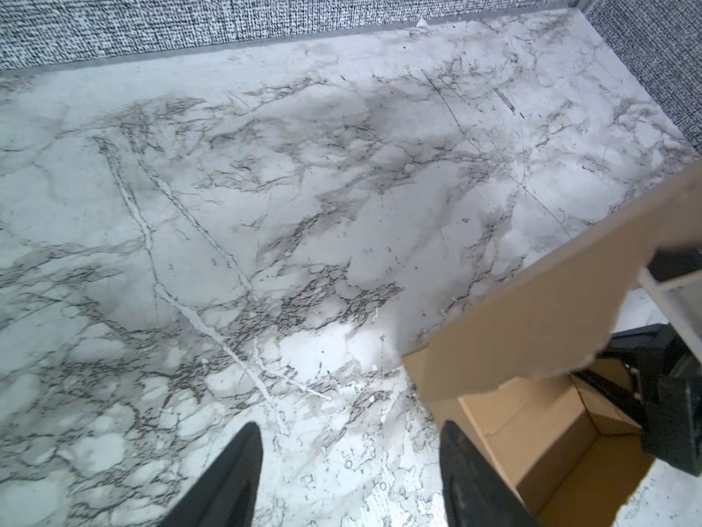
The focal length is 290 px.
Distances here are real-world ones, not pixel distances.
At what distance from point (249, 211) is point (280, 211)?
0.096 ft

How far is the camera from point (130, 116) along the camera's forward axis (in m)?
0.292

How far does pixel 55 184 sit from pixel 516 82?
0.558 m

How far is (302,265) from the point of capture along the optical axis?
0.900 feet

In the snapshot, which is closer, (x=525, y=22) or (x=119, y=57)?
(x=119, y=57)

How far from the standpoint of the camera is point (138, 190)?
10.54 inches

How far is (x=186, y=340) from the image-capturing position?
233 millimetres

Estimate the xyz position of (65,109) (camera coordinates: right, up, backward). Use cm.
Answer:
(-27.2, 13.6, -28.1)

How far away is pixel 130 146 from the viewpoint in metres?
0.281

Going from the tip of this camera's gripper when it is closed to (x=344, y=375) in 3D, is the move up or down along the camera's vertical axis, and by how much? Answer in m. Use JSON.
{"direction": "down", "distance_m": 0.036}

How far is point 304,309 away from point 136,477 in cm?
15.9

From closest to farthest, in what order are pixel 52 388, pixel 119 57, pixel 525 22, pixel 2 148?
pixel 52 388
pixel 2 148
pixel 119 57
pixel 525 22

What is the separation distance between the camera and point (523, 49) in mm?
468

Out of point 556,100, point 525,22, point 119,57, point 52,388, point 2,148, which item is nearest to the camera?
point 52,388

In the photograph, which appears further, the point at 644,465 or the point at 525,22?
the point at 525,22

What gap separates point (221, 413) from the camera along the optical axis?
221mm

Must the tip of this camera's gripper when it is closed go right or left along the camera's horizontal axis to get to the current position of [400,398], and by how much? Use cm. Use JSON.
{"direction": "right", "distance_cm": 4.4}

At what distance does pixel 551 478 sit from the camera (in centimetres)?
25.3

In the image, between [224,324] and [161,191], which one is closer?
[224,324]

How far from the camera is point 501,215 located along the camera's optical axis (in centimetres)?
34.4

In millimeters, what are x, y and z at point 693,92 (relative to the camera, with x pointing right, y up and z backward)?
(568, 267, -501)

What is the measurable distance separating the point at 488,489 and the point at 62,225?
13.17 inches

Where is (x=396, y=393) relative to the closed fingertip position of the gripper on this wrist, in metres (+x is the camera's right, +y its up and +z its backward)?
(0.041, -0.051, -0.159)

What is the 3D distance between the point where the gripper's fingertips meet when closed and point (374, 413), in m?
0.164

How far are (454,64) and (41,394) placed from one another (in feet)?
1.796

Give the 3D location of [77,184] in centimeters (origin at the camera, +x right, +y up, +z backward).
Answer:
(-24.2, 6.5, -25.9)

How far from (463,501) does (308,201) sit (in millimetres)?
263
